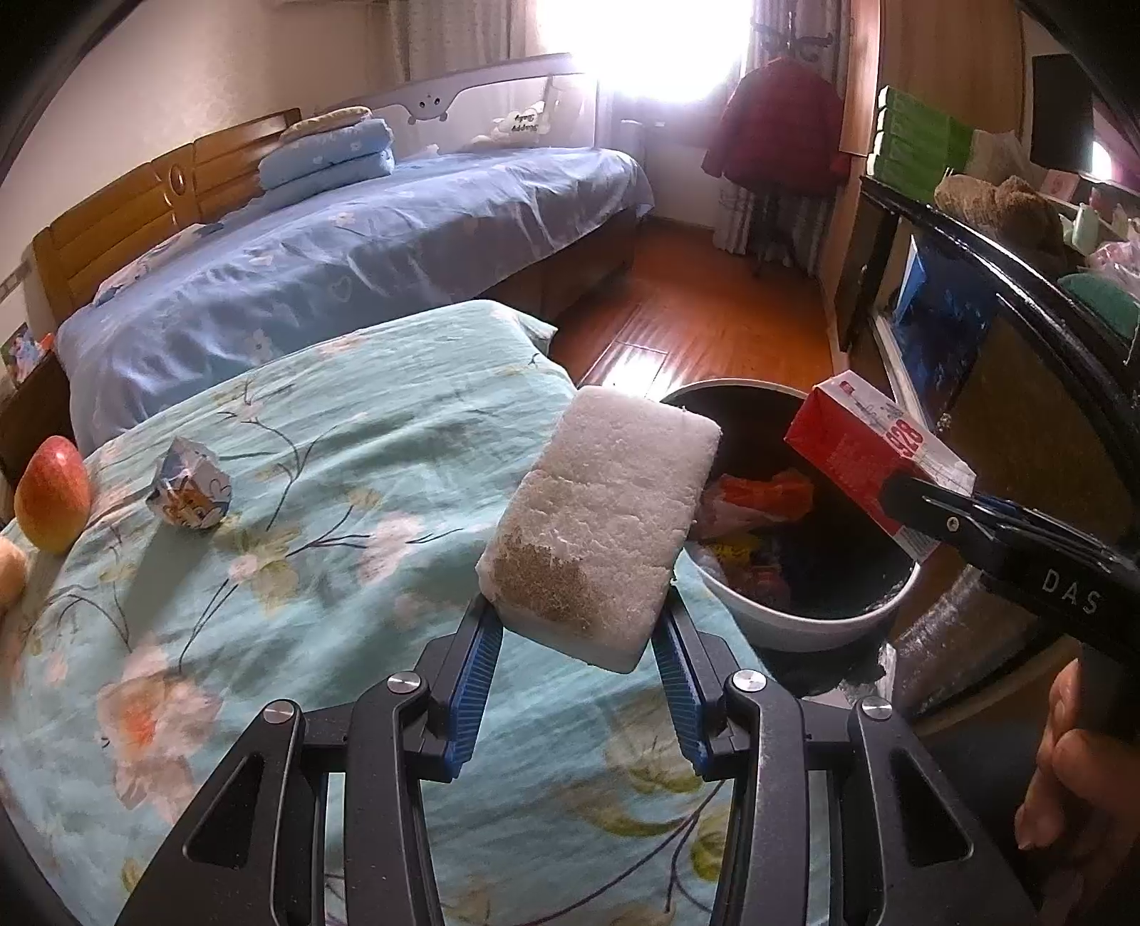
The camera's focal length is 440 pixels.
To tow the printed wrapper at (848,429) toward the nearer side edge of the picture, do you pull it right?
Yes
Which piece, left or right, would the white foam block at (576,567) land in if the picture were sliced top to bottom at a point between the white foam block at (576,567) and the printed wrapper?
Left
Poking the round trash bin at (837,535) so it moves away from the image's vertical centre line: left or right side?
Left
